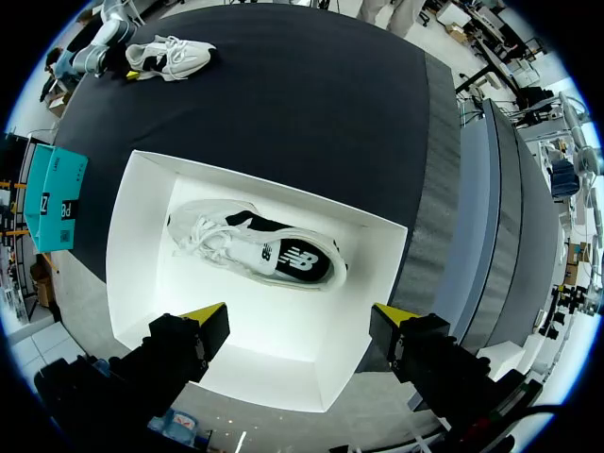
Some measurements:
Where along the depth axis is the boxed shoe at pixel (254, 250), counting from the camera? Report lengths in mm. Roughly 258 mm
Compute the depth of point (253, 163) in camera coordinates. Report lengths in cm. Roughly 33.6 cm
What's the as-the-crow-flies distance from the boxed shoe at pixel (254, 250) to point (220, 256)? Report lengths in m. Roughly 0.052 m
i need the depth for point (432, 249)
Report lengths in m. Roughly 0.369 m
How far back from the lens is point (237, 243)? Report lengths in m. Roughly 0.258 m
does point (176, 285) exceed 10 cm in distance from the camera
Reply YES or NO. YES
